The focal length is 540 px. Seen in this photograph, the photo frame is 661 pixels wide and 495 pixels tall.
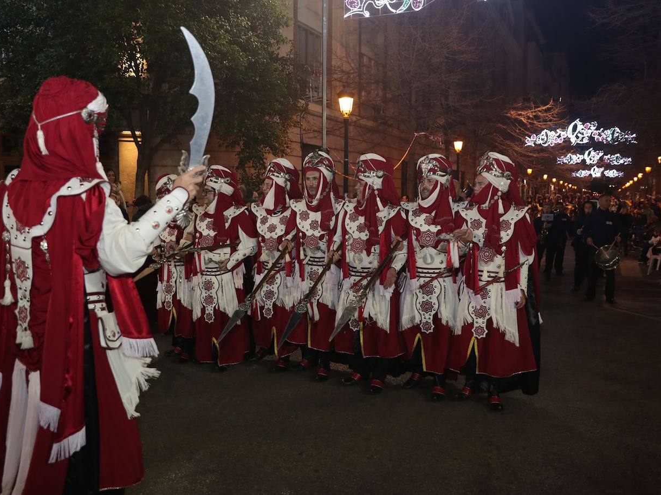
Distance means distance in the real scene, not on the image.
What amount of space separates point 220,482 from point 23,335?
177 centimetres

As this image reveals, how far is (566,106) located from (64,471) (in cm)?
3130

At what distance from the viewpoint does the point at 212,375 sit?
606cm

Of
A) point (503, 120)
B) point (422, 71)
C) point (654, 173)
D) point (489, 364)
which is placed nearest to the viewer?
point (489, 364)

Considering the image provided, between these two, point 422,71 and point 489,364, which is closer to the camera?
point 489,364

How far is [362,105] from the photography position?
24744mm

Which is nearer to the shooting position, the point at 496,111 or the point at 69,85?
the point at 69,85

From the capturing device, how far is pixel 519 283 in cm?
511

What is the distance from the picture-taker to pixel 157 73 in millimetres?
13207

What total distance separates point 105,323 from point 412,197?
2794cm

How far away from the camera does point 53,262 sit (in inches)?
101

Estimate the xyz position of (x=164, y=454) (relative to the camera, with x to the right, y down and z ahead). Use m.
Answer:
(-1.26, 1.57, 4.13)

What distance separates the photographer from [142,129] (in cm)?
1347

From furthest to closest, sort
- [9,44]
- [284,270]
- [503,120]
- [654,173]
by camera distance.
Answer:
[654,173]
[503,120]
[9,44]
[284,270]

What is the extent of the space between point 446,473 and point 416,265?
218 centimetres

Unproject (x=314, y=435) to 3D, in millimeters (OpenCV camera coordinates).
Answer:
(-131, 1558, 4468)

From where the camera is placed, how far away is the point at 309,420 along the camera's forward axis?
15.7ft

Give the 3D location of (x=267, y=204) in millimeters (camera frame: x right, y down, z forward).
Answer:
(-740, -503, 6365)

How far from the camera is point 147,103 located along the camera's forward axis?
43.7 feet

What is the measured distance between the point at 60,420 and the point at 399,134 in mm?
26657

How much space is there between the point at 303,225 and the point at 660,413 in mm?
3983

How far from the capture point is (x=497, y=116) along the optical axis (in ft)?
86.3

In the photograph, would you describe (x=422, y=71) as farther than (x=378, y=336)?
Yes
